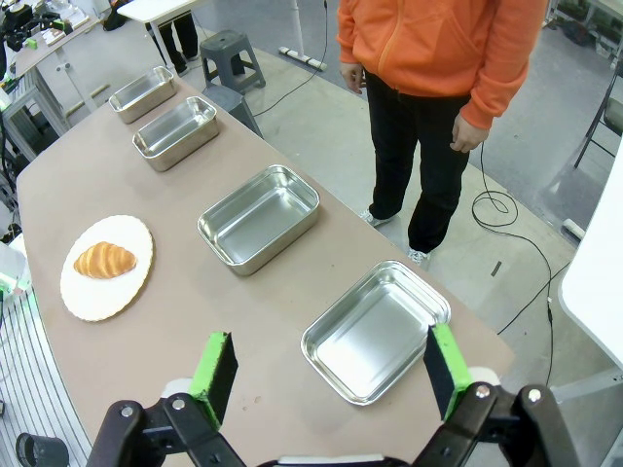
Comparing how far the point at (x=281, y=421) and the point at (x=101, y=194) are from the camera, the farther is the point at (x=101, y=194).
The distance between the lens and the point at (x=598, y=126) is 179 centimetres.
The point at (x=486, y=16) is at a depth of 51 centimetres.
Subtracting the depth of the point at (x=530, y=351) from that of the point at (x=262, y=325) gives -68 centimetres.
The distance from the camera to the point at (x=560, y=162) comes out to 166 centimetres.
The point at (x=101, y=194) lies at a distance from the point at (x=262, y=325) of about 50 centimetres.
